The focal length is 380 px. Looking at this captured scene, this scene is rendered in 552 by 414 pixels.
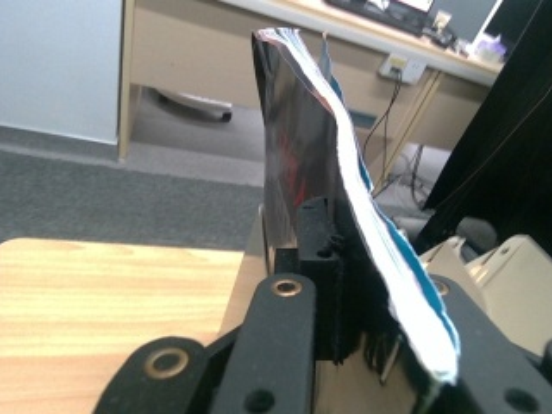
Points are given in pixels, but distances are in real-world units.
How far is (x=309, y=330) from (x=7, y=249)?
43.5 cm

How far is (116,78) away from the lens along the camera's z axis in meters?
1.36

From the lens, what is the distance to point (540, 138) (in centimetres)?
132.8

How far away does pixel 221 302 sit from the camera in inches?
16.41

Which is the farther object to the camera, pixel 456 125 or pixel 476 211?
pixel 456 125

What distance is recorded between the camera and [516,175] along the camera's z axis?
4.675 ft

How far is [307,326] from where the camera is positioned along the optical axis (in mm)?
62

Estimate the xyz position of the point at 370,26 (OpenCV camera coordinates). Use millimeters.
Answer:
(353, -675, 1376)

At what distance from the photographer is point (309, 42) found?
135.8 cm

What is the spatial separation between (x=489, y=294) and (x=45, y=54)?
4.801ft

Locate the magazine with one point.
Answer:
(319, 173)

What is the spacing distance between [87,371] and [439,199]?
1554mm

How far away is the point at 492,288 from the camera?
414mm

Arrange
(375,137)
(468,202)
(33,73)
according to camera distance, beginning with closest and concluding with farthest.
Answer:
1. (33,73)
2. (468,202)
3. (375,137)

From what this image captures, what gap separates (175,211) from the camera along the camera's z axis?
56.06 inches

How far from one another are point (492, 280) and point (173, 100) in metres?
1.82

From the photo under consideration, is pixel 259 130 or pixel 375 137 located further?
pixel 259 130

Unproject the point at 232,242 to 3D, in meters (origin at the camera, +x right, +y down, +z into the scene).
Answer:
(-0.159, 0.129, 1.387)
